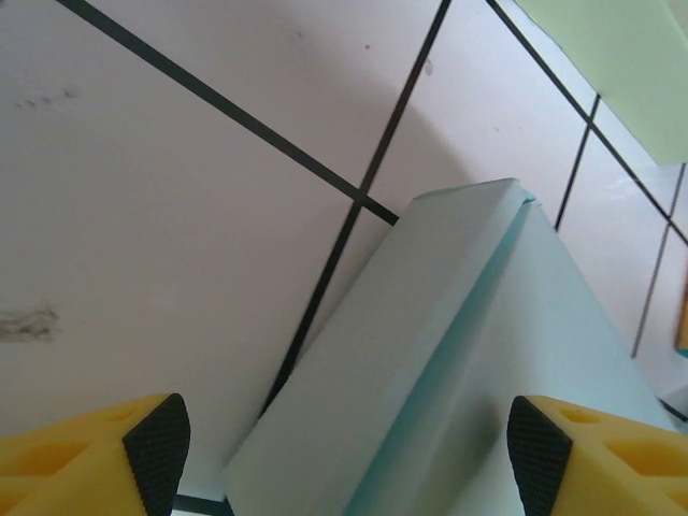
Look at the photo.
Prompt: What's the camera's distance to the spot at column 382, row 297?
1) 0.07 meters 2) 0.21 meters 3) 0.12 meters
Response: 3)

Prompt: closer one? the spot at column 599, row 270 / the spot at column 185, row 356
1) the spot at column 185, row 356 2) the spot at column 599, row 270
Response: 1)

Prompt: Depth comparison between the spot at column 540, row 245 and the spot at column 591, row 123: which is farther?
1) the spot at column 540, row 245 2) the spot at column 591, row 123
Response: 2)

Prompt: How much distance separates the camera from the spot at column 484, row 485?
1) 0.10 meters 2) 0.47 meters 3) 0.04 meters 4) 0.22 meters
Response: 1)

